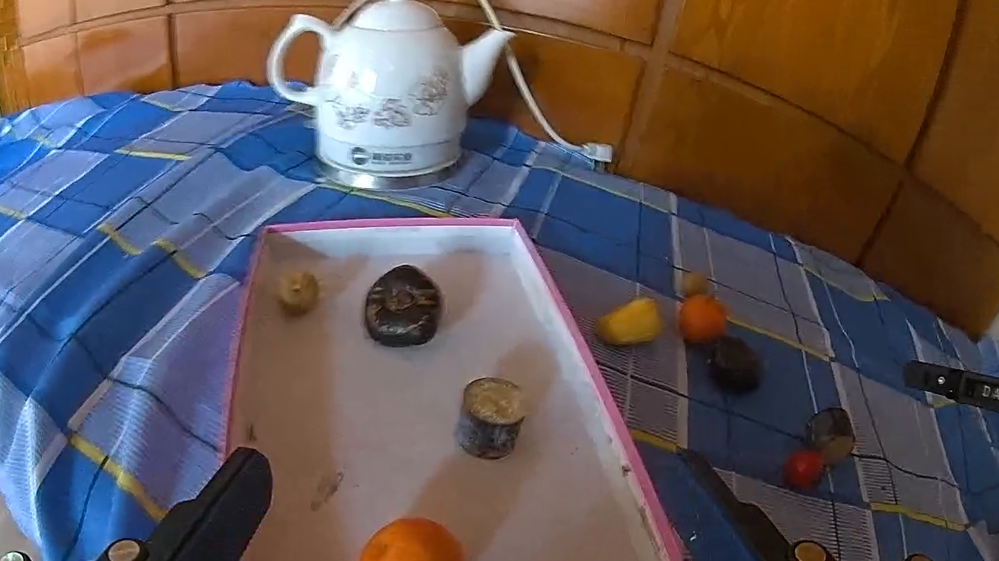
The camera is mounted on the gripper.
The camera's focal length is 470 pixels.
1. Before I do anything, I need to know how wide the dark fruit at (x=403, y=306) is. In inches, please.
Maybe 1.8 in.
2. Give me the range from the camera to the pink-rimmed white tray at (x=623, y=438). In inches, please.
Roughly 8.5 in from the viewpoint.
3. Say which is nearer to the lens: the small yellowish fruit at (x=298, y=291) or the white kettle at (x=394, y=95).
The small yellowish fruit is closer.
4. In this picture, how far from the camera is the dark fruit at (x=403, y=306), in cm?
Its depth is about 26.7 cm.
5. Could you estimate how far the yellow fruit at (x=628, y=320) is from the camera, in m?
Close to 0.297 m.
